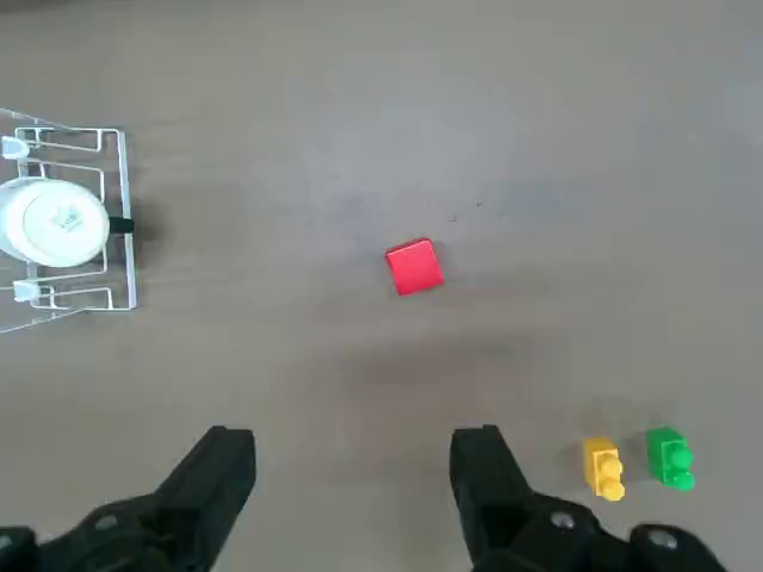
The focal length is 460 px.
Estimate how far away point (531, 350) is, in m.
0.600
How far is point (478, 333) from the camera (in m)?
0.598
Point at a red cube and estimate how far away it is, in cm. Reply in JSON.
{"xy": [411, 261], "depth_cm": 49.3}
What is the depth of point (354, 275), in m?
0.590
